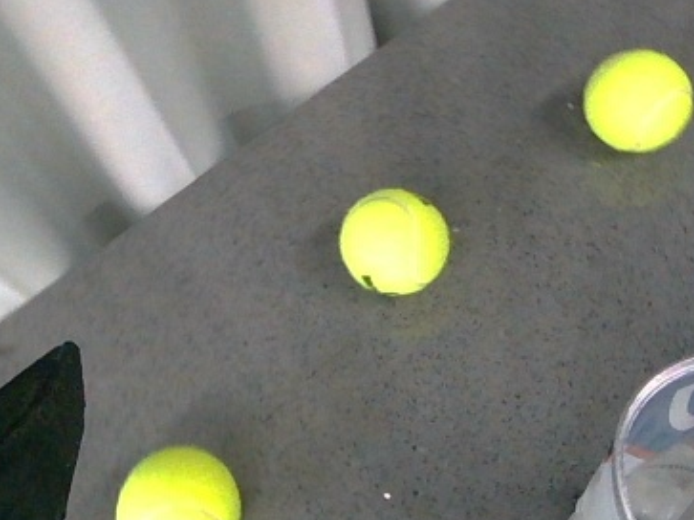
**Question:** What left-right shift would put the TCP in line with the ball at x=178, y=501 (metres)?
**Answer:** left: 0.081

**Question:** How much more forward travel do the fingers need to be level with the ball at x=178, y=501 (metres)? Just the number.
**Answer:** 0.194

